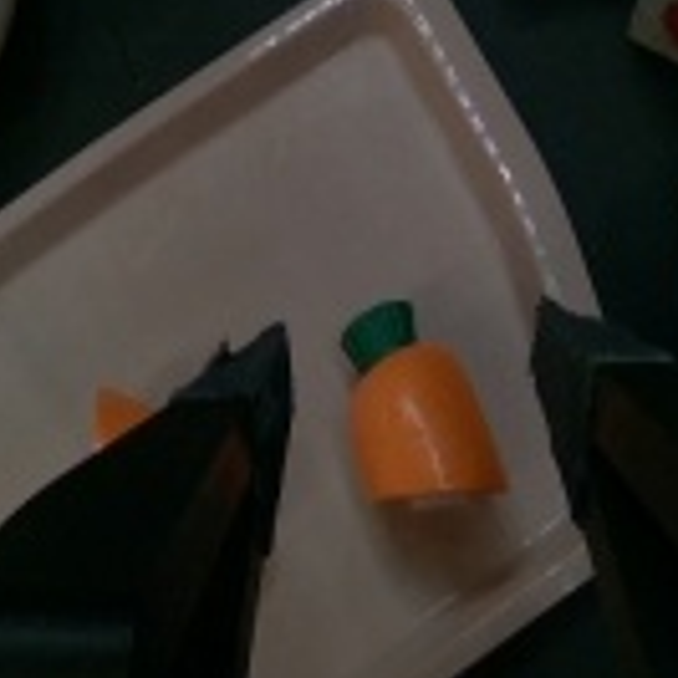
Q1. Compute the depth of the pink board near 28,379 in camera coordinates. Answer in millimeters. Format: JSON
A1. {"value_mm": 248}

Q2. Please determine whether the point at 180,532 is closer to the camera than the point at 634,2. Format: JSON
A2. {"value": true}

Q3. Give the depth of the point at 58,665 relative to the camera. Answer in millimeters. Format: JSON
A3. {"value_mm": 73}

